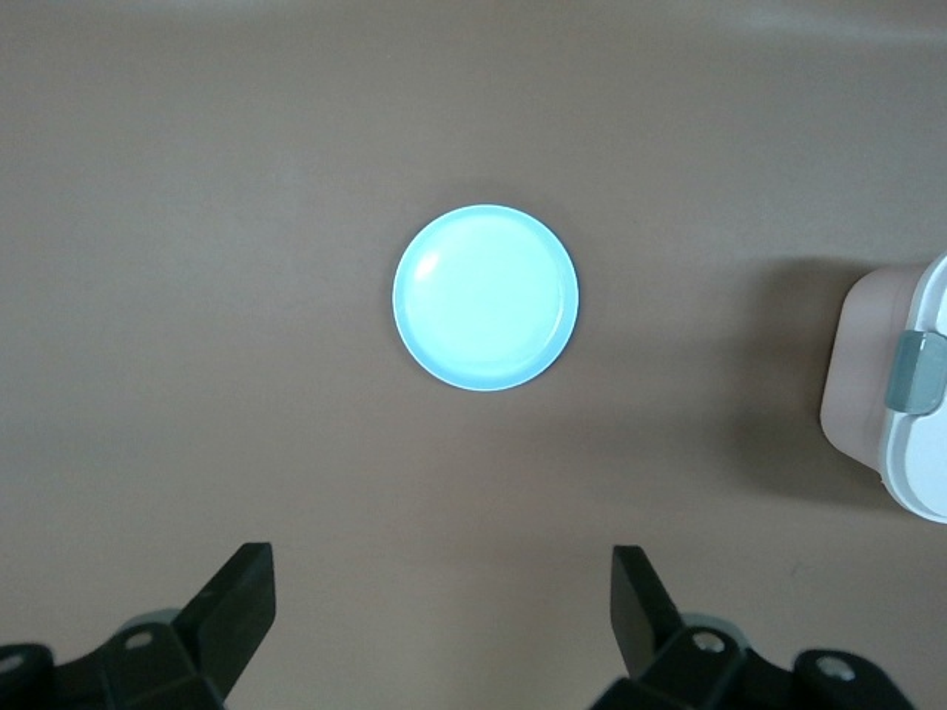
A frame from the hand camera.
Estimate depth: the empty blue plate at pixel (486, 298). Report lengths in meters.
0.588 meters, roughly.
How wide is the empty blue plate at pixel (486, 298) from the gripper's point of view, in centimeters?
I'd put it at 18.8 centimeters.
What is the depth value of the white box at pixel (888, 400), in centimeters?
45.8 centimeters.
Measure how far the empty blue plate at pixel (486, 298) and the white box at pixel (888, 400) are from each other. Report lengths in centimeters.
~36.1 centimeters
